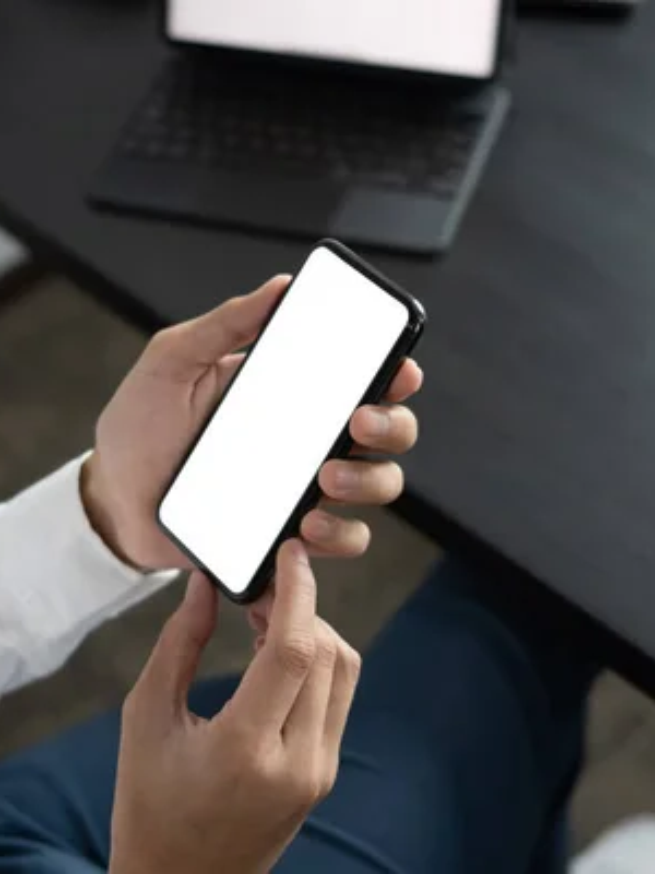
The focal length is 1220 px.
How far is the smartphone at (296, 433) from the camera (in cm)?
56.5
